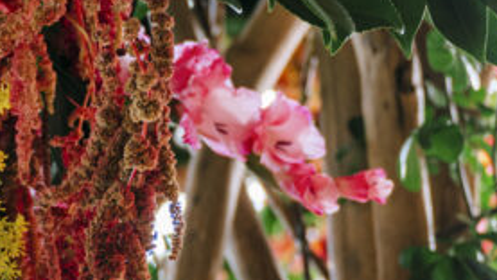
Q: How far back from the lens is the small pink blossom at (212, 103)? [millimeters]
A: The camera is 1223mm from the small pink blossom at (212, 103).
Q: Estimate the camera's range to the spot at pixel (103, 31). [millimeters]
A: Depth: 1038mm.
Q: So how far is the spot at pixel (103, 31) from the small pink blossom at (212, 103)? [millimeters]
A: I'd say 200mm.
